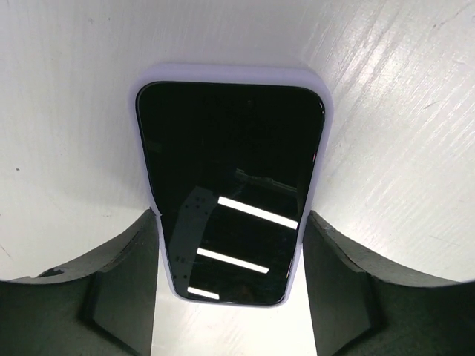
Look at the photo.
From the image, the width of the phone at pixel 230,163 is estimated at 7 centimeters.
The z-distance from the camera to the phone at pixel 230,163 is 12 centimeters.
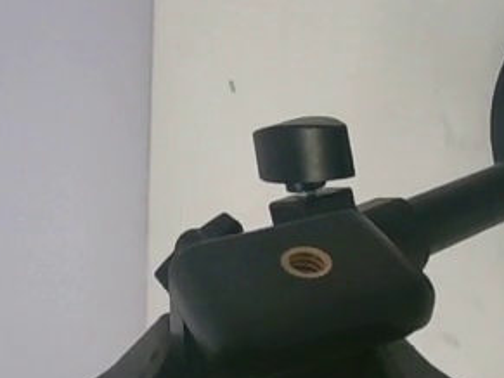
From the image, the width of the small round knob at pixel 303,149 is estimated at 2 centimeters.
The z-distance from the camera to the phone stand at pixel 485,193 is 18 centimeters.
